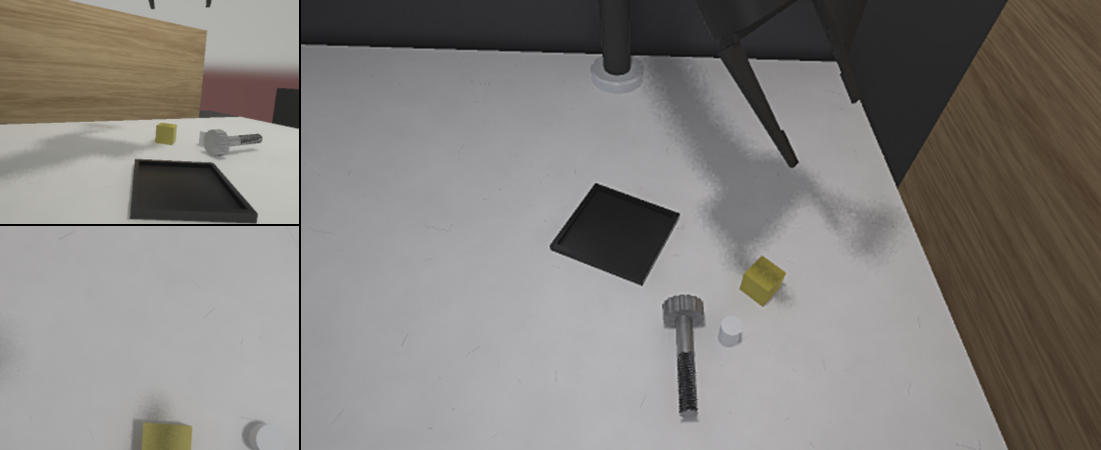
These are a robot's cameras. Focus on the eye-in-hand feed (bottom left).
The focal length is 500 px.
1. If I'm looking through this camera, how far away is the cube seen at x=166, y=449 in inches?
14.7 inches.
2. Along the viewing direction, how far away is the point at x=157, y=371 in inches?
16.6 inches.
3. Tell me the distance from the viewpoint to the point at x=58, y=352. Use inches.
16.7 inches.
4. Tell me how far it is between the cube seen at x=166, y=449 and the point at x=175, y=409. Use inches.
1.9 inches.
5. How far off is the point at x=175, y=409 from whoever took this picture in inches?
16.4 inches.
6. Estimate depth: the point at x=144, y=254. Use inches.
17.2 inches.
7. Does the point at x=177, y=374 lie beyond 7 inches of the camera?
Yes.
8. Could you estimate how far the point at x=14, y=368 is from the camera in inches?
16.7 inches.
